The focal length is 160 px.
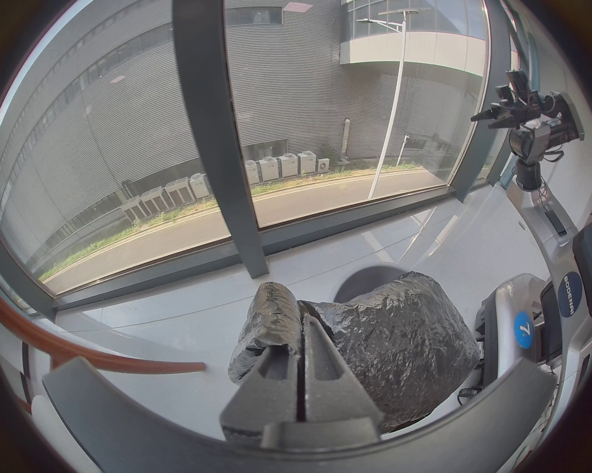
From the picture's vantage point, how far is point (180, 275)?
18.14 inches

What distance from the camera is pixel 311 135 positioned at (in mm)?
406

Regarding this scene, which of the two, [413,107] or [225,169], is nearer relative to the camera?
[225,169]

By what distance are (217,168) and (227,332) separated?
16.14 inches

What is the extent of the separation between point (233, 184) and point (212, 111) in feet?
0.406

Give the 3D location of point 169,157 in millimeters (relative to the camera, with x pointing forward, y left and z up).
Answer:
(300, 306, 193)

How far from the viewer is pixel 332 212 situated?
626 mm

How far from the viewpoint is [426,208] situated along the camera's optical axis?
0.757 m

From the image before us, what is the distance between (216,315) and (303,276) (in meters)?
0.294

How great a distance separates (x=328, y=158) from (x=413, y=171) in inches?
21.31

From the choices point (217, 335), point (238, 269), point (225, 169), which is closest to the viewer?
point (225, 169)

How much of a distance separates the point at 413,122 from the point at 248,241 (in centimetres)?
77.0

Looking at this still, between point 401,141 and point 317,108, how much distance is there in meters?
0.418

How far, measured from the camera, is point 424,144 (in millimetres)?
572

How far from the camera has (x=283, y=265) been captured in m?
0.534

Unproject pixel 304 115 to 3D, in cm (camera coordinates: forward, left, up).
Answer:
(36.0, -2.2, 31.8)

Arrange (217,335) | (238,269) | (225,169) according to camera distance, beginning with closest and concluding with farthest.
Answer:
(225,169) → (217,335) → (238,269)

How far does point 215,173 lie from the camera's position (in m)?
0.234

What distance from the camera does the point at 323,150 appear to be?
454mm

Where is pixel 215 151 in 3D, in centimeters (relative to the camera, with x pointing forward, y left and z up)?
(21.2, 12.2, 13.0)

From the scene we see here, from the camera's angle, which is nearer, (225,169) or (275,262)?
(225,169)

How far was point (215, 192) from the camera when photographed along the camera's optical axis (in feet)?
0.836
